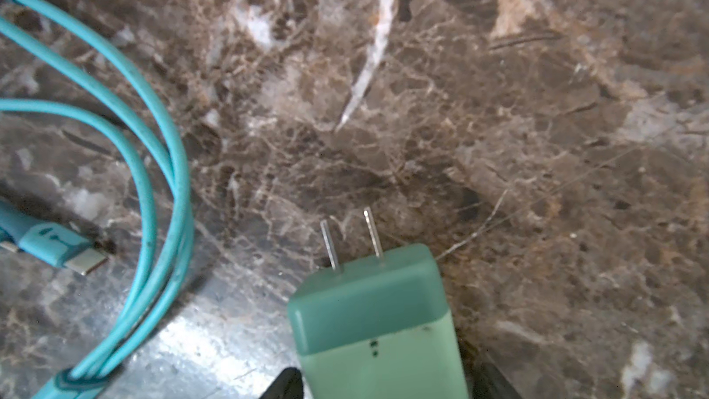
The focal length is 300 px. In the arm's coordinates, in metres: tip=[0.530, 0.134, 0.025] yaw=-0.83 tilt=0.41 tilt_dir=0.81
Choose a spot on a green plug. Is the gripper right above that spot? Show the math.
Green plug: pixel (374, 340)
Where the gripper would land: (385, 382)
Offset right in the image ≈ -0.002 m
Offset up in the image ≈ 0.023 m
Image right, in the arm's axes = (cos(yaw), sin(yaw)) = (cos(-0.83), sin(-0.83)) = (0.675, -0.738)
Image up, in the arm's axes = (-sin(yaw), cos(yaw)) = (0.738, 0.675)
Move = offset right × image right + offset up × image up = -0.002 × (0.675, -0.738) + 0.023 × (0.738, 0.675) = (0.016, 0.017) m
New position = tip + move = (0.530, 0.134) + (0.016, 0.017) = (0.546, 0.151) m
Length of the move = √(0.016² + 0.017²) = 0.023 m
Lined up (within 0.02 m)? 0.023 ≥ 0.02, so no
